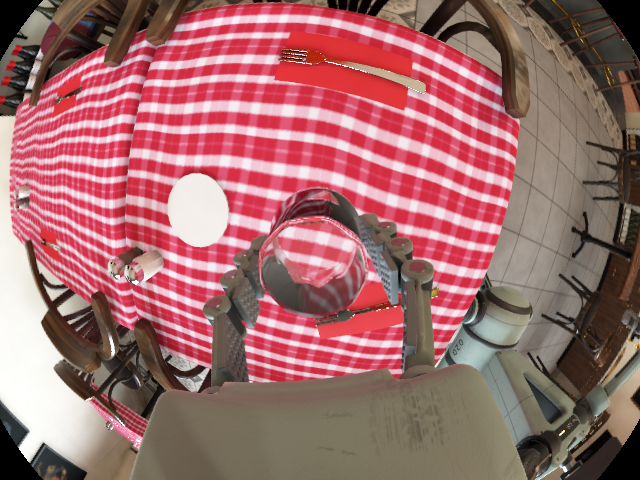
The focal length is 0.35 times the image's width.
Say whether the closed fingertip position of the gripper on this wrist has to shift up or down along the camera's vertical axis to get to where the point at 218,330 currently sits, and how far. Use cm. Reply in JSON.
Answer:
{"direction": "down", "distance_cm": 3.1}

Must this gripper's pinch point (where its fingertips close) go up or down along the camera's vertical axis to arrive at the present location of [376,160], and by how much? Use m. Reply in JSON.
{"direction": "up", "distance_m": 0.104}

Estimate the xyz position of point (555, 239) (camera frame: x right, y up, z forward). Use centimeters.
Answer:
(183.1, 0.4, 101.3)

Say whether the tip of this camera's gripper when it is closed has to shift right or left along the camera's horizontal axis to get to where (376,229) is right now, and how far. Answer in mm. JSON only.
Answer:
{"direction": "right", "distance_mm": 37}

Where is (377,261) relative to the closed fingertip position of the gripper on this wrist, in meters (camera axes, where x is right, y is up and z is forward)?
(0.035, -0.006, -0.030)

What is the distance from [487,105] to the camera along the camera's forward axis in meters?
0.22

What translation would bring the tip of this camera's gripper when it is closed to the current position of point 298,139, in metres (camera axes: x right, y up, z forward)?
(-0.023, 0.127, 0.098)

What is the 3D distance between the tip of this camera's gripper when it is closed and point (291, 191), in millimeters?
137

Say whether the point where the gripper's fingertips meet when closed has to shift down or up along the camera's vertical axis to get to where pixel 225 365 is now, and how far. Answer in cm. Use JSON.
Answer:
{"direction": "down", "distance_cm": 3.7}

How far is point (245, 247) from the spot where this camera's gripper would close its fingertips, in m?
0.17

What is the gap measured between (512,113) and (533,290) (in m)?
1.79

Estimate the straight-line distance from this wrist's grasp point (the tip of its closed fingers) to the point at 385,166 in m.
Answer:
0.17

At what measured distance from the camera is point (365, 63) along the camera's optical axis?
216 mm

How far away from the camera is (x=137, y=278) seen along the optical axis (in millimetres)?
232

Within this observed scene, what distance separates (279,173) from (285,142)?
3.9 centimetres

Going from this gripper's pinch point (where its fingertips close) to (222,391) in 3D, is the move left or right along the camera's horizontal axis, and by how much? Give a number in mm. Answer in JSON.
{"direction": "left", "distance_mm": 22}

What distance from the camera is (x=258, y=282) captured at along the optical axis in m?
0.13

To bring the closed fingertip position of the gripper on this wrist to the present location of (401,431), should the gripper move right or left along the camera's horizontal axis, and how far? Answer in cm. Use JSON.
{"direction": "right", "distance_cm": 1.7}

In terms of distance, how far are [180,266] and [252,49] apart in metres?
0.34

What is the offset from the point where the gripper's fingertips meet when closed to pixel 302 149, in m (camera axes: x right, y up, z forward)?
(-0.018, 0.115, 0.101)
